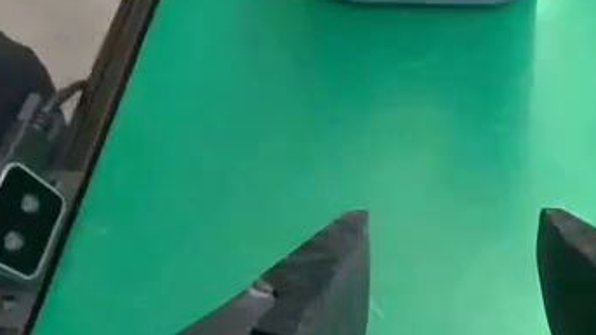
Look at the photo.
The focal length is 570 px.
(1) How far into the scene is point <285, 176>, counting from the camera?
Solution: 30.2 centimeters
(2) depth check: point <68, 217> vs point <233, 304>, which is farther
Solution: Point <68, 217>
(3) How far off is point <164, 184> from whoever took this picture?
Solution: 31.0 centimeters
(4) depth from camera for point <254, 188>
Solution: 30.1 centimeters
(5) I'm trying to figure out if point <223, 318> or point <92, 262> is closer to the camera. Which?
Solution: Point <223, 318>
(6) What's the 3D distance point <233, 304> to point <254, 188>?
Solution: 23.0 centimeters
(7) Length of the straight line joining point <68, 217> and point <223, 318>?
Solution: 26.2 centimeters
